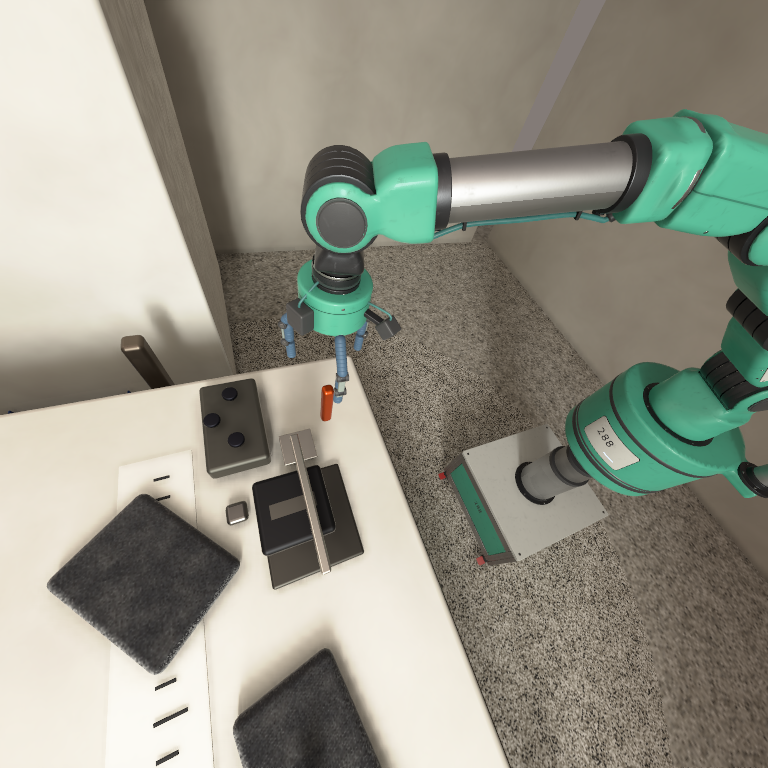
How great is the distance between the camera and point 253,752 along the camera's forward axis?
0.55 metres

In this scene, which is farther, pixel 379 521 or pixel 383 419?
pixel 383 419

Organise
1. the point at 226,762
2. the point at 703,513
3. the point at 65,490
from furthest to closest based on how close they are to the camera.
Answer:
the point at 703,513
the point at 65,490
the point at 226,762

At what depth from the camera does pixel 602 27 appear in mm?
1933

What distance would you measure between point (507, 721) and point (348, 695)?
42.49 inches

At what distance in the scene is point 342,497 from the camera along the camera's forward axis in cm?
83.0

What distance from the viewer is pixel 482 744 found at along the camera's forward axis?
0.63 metres

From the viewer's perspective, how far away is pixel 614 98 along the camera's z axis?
1.95 m

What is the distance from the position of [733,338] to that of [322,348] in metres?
1.80

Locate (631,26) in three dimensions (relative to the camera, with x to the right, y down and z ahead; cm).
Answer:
(143.0, -206.6, 180.6)

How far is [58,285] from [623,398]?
1.72 metres

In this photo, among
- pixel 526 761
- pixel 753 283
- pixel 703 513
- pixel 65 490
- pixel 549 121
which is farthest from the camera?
pixel 549 121

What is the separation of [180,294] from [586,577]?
222.9 cm

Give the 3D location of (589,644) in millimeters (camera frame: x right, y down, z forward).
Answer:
(929, 1178, 1413)

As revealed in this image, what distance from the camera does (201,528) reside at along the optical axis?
2.442 feet

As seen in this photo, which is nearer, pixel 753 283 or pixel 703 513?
pixel 753 283

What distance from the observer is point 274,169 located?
201.2cm

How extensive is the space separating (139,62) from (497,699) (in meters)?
2.46

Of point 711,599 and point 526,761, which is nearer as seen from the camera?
point 526,761

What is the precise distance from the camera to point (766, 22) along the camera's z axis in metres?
1.38

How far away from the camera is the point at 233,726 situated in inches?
22.27

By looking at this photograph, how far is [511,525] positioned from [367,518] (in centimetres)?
79.7

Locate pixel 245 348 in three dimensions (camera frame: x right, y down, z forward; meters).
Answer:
(-0.854, -0.219, 1.926)
